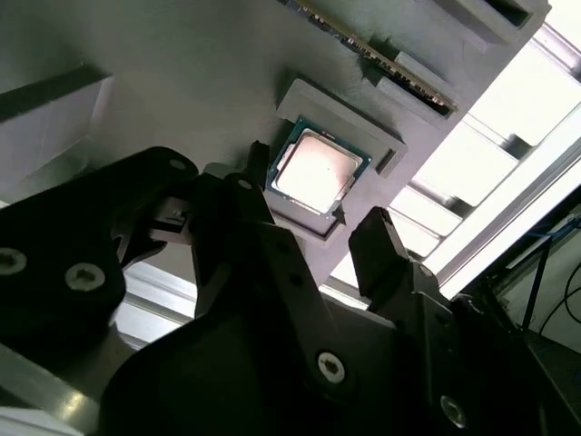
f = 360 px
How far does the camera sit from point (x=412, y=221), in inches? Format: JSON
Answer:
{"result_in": 7.8}
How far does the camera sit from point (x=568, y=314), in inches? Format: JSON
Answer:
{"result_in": 47.8}
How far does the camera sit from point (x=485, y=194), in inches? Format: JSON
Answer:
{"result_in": 7.4}
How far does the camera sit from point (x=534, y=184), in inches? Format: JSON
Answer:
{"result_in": 7.3}
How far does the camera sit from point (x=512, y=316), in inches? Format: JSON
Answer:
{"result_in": 47.0}
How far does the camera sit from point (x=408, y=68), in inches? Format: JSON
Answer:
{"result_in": 5.0}
